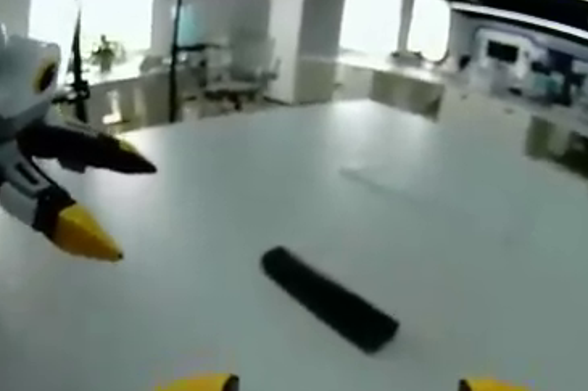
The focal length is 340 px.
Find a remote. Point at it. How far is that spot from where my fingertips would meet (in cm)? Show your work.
Where the fingertips would meet: pixel (371, 354), depth ≈ 12.8 cm
Remote: pixel (329, 298), depth ≈ 29.9 cm
Forward = object depth − fingertip depth = 29.9 − 12.8 = 17.1 cm
Right of the fingertips ≈ -2.3 cm
Down from the fingertips ≈ 1.9 cm
Total distance = √(forward² + right² + down²) = √(17.1² + (-2.3)² + 1.9²) = 17.4 cm
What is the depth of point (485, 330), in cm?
29.5
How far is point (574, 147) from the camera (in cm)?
250.8
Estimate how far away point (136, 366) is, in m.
0.212
